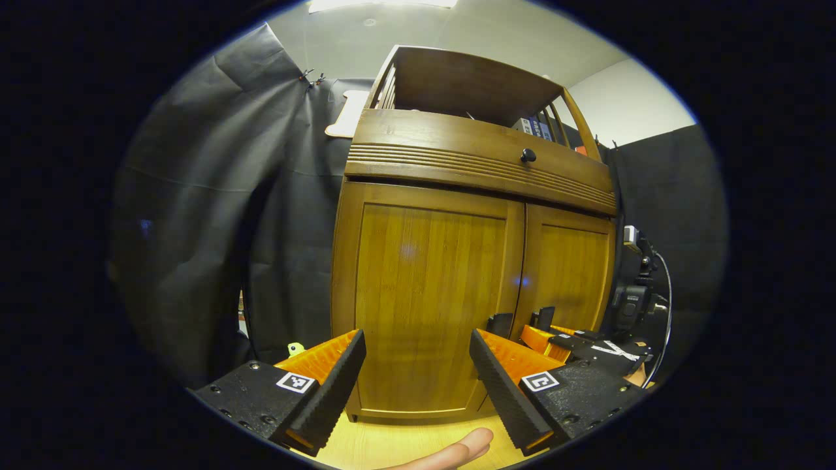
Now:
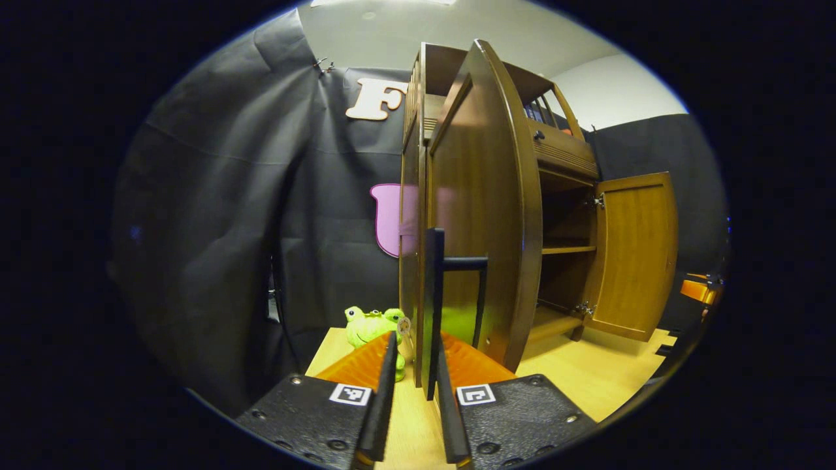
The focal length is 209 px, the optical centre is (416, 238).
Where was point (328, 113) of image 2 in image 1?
[310, 131]
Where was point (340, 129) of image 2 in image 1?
[319, 149]
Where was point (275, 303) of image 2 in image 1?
[244, 320]
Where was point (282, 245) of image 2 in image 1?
[251, 270]
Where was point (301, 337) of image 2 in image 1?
[267, 353]
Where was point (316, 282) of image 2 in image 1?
[285, 306]
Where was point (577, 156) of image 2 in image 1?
[586, 182]
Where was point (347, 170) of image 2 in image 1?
[322, 194]
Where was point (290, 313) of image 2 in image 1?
[257, 331]
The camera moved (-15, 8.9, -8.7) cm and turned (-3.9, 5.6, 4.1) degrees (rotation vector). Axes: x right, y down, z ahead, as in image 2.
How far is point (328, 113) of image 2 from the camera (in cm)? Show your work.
In image 1: (310, 131)
Lens distortion: too large to triangulate
Depth by eye ≈ 64.8 cm
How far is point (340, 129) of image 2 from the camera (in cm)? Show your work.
In image 1: (319, 149)
Lens distortion: too large to triangulate
Depth by eye ≈ 66.9 cm
